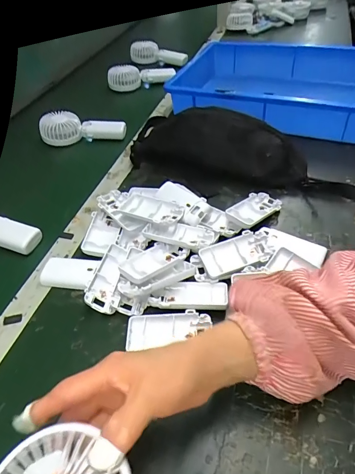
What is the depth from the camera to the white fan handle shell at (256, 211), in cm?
49.4
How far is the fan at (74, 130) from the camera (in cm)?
74.1
